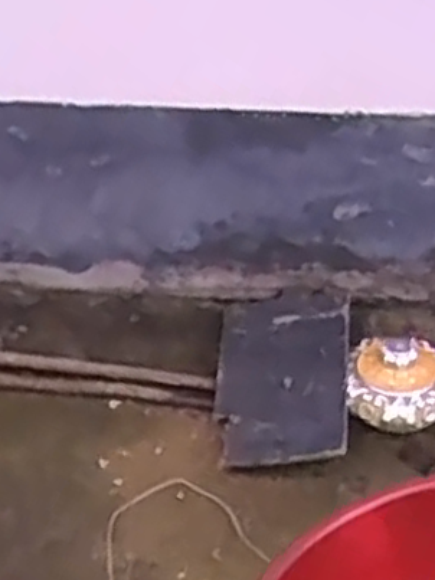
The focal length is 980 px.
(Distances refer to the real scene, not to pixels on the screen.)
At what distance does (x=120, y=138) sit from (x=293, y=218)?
30.2 cm

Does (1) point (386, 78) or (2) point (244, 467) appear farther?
(2) point (244, 467)

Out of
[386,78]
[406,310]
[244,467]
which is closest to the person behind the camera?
[386,78]

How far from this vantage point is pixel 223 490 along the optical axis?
60.04 inches

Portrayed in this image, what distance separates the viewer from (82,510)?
1.535 metres

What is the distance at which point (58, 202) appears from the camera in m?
1.614

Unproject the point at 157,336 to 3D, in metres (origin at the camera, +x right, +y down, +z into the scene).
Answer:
(-0.102, 0.080, 1.716)

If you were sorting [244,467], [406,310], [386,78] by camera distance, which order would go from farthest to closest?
1. [406,310]
2. [244,467]
3. [386,78]

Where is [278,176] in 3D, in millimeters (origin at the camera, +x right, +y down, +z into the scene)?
(96, -177, 1522)

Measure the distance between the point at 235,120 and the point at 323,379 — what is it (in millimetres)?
436

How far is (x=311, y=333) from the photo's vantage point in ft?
5.274

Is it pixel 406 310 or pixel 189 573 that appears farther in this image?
pixel 406 310

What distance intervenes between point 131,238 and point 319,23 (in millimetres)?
525

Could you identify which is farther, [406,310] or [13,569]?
[406,310]

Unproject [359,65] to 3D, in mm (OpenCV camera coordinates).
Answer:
(200, -317, 1366)

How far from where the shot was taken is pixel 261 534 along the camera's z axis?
1.499m

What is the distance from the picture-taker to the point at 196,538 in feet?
4.901

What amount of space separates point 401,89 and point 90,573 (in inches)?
33.61

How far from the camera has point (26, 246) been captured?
1.702 m

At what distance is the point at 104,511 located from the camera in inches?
60.38

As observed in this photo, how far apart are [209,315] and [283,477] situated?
1.112ft

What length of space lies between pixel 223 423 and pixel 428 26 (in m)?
0.708

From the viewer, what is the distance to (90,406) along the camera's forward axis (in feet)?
5.365
